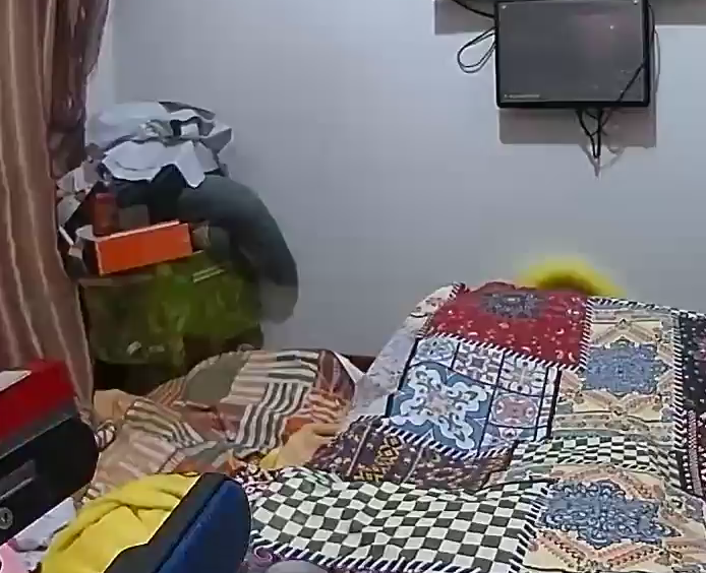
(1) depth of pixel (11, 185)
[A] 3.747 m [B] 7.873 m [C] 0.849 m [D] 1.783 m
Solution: D
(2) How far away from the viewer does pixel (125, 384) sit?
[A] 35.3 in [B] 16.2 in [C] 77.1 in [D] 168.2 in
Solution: C
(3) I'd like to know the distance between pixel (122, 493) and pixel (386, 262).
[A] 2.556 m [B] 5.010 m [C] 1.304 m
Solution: C
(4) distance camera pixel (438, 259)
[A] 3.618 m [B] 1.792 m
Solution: B
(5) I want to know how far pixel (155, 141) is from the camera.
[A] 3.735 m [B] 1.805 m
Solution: B
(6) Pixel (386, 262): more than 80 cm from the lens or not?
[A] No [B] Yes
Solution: B
